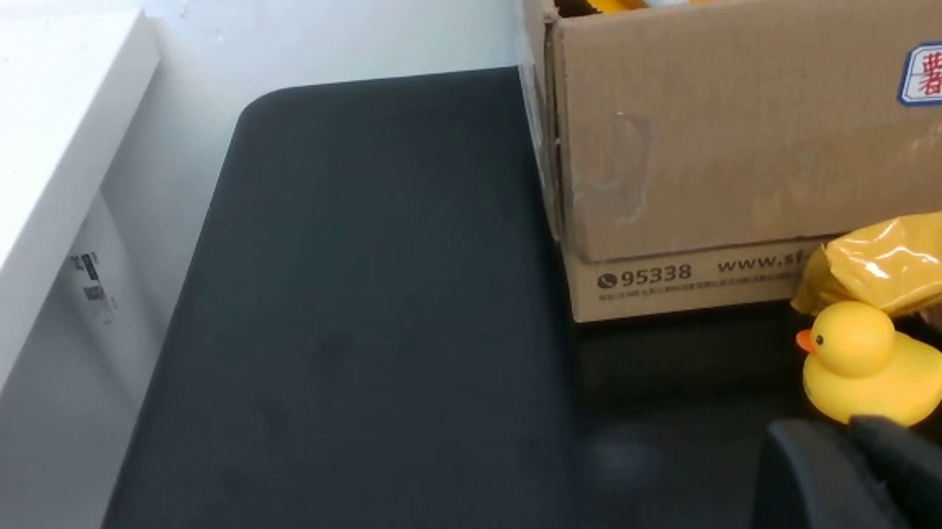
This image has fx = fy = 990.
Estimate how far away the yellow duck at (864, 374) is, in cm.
37.4
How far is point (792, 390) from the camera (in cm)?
40.0
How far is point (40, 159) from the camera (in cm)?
53.8
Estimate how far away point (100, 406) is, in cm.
74.7
